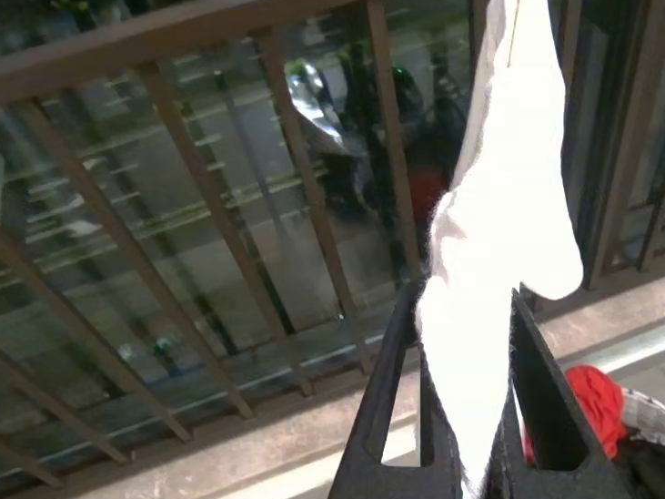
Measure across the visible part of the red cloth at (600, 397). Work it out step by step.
True span ~ 14.0 cm
Opposite edges: (583, 365), (621, 437)
Span in pixels = sqrt((621 - 583)**2 + (437 - 365)**2) = 81 px
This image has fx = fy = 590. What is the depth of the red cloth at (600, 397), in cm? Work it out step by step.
Distance = focal length * true span / span in pixels = 590 * 14.0 / 81 = 102.0 cm
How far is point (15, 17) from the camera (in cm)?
55.8
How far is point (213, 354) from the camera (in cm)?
102.6
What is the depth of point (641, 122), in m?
0.976
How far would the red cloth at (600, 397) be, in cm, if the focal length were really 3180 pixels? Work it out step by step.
Distance = focal length * true span / span in pixels = 3180 * 14.0 / 81 = 549.6 cm
